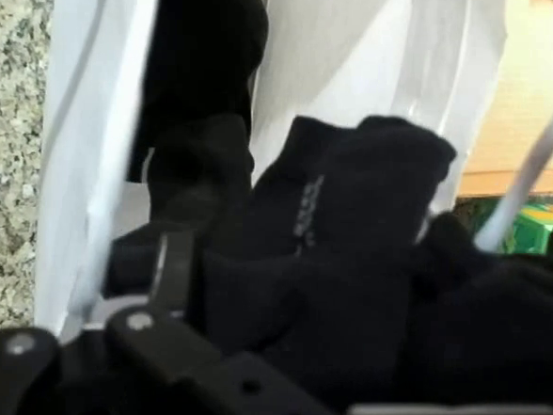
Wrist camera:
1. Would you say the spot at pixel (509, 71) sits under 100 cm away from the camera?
yes
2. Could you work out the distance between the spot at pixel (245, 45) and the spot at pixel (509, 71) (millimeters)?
approximately 248 mm
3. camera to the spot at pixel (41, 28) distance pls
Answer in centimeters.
approximately 47.7 cm
